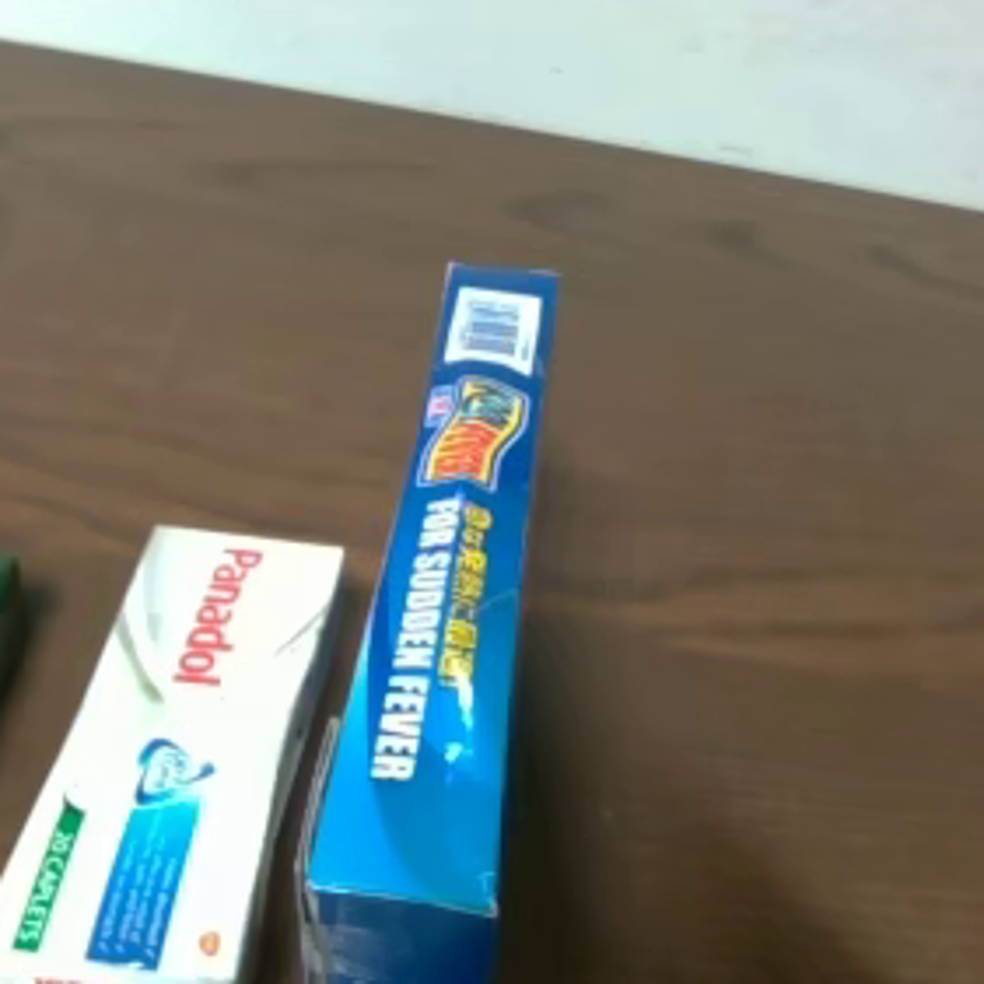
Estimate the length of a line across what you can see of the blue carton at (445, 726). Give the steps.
Actual span ≈ 2.4 cm
Edge pixels: (340, 716), (507, 732)
Span in the image = √((507 − 340)² + (732 − 716)²) = 168 px
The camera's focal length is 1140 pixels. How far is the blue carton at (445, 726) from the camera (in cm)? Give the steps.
Depth = focal length × actual span / span in the image = 1140 × 2.4 / 168 = 16.3 cm
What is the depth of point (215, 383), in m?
0.389
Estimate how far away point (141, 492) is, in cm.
34.5
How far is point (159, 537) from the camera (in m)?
0.293
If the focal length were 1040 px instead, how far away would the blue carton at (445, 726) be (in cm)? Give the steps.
Depth = focal length × actual span / span in the image = 1040 × 2.4 / 168 = 14.9 cm
